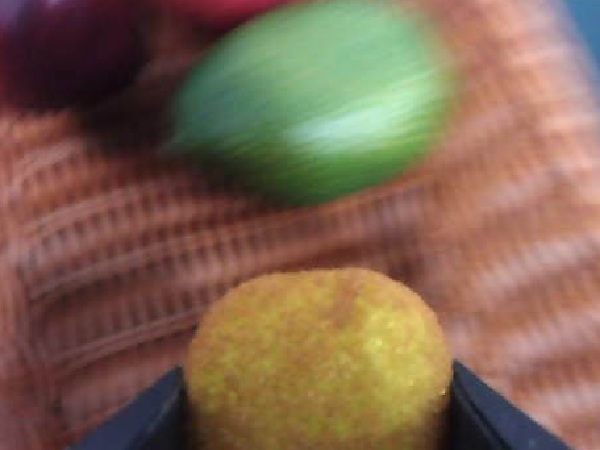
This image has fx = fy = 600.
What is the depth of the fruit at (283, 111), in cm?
17.3
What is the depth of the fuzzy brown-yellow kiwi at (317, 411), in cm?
10.5
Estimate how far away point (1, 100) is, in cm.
17.4
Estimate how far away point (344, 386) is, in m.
0.096
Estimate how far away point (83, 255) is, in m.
0.187
